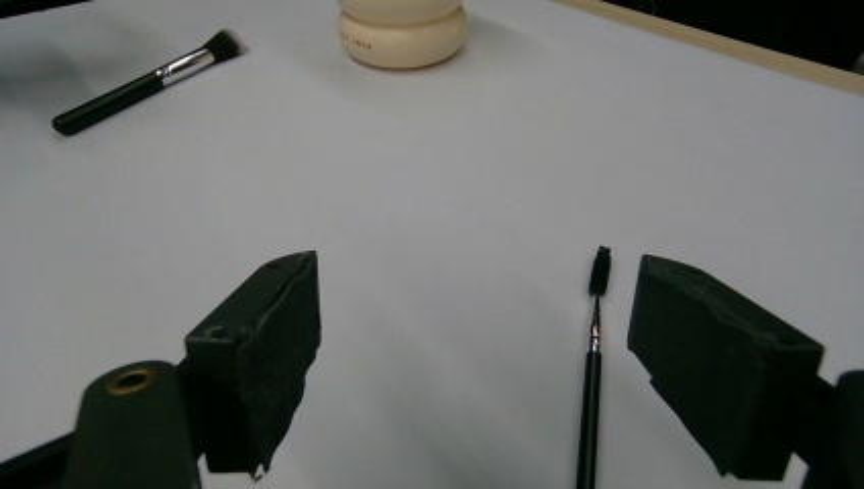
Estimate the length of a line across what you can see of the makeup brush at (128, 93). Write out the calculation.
True size ≈ 14.5 cm
Opposite edges: (55, 130), (237, 39)
Size in the image = √((237 − 55)² + (130 − 39)²) = 203 px
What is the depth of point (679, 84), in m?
0.314
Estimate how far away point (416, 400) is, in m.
0.163
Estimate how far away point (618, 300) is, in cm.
19.0
